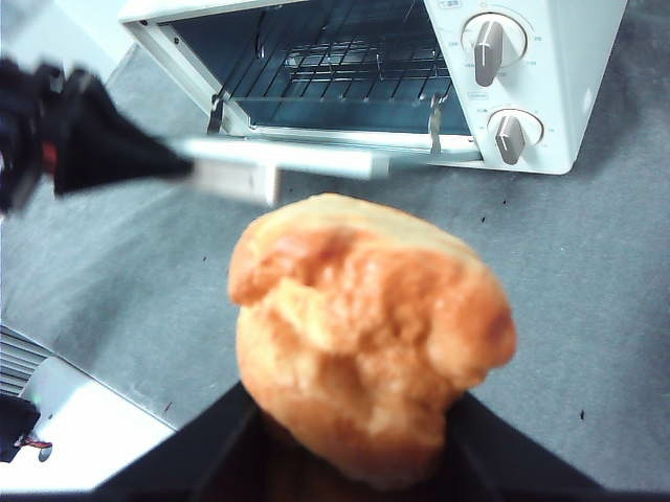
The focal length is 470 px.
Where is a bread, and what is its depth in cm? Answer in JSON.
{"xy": [366, 335], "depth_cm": 7.6}
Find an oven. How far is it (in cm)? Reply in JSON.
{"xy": [565, 94], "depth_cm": 28.7}
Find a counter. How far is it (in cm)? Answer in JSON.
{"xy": [586, 272], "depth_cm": 33.4}
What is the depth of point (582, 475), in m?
0.070
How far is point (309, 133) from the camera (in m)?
0.473
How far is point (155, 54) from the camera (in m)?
0.447
